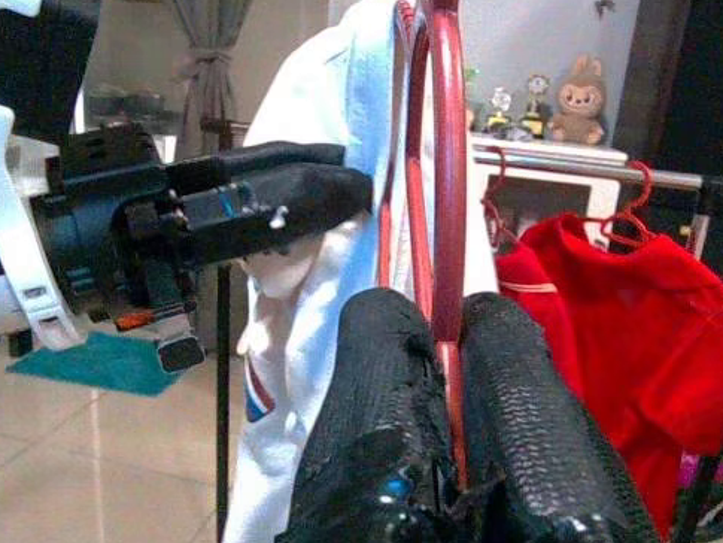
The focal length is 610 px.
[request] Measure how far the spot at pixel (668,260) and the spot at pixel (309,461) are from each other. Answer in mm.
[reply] 752
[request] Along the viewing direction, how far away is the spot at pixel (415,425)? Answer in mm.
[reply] 64
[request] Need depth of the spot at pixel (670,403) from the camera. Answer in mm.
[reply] 716
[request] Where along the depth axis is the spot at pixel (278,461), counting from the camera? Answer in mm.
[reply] 314
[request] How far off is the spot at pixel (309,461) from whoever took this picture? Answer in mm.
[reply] 66
